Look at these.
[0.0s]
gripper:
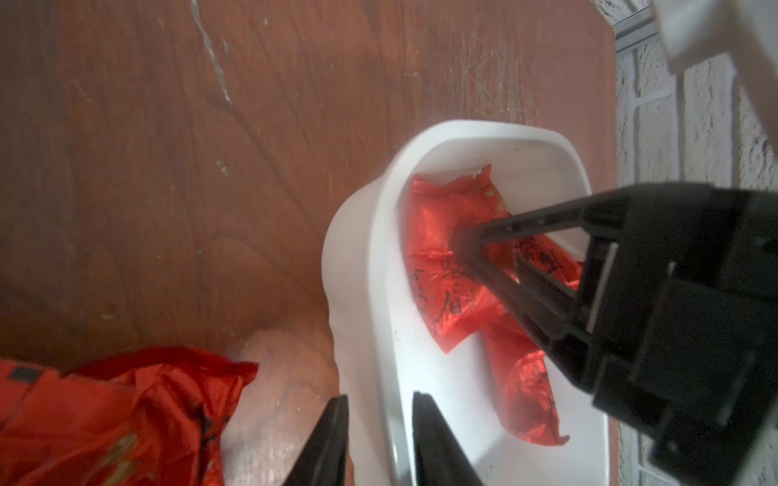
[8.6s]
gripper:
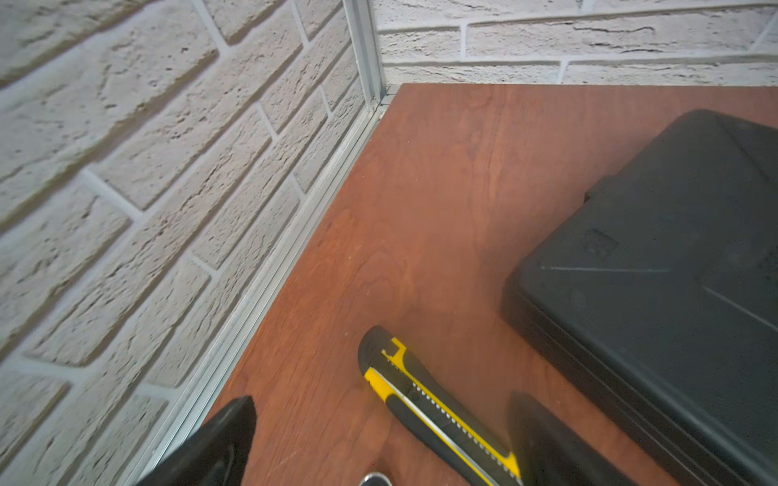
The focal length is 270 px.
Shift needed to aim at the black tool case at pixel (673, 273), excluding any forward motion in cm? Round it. 17 cm right, 0 cm up.
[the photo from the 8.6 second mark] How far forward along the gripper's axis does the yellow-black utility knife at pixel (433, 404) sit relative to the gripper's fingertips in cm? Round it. 6 cm.
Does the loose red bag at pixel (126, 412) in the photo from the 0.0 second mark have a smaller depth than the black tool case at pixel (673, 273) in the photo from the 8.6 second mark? Yes.
